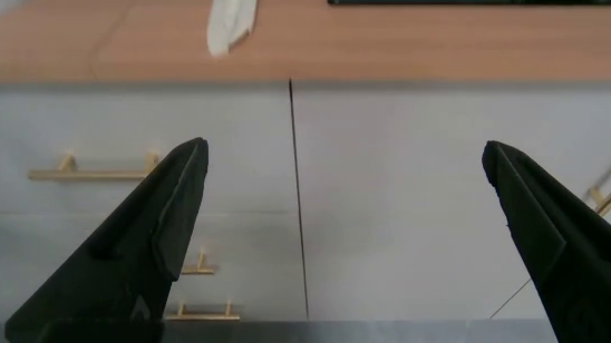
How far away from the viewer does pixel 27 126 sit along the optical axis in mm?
386

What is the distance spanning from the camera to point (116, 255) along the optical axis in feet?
0.240

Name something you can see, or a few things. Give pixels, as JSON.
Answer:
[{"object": "knife", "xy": [234, 10]}]

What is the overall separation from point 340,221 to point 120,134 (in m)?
0.302

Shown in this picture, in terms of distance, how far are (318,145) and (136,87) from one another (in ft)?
0.625

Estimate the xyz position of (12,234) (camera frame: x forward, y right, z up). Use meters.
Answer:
(0.583, -0.450, -0.097)

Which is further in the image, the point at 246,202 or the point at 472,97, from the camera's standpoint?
the point at 246,202

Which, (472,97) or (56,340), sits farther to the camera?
(472,97)

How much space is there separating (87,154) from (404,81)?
1.168 ft

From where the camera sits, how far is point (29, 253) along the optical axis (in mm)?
640

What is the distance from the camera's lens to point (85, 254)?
0.072 m

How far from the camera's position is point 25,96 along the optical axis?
351 millimetres

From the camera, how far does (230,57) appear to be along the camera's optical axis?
0.314m

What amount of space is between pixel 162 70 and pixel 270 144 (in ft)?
0.448

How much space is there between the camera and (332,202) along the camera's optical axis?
496 mm

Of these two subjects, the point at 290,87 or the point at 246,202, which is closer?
the point at 290,87

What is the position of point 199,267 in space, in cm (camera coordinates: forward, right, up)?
(61.3, -17.4, -15.8)

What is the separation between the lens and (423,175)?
0.449m
